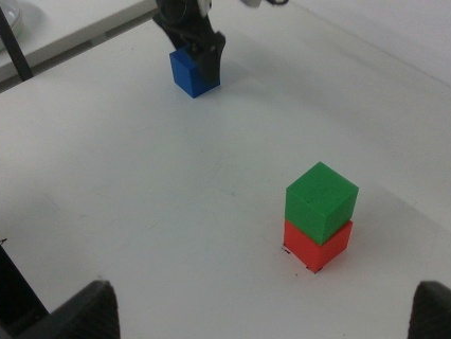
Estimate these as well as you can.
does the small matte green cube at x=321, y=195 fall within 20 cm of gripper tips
No.

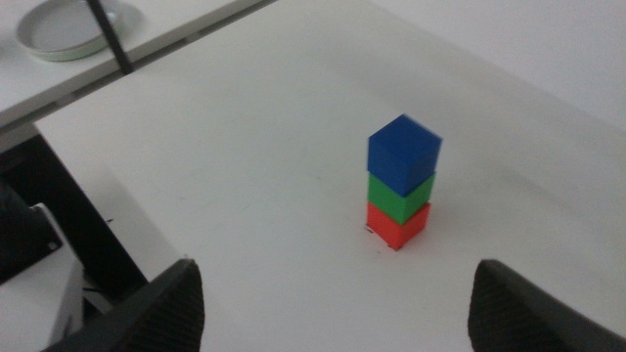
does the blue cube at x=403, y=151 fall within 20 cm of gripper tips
No.

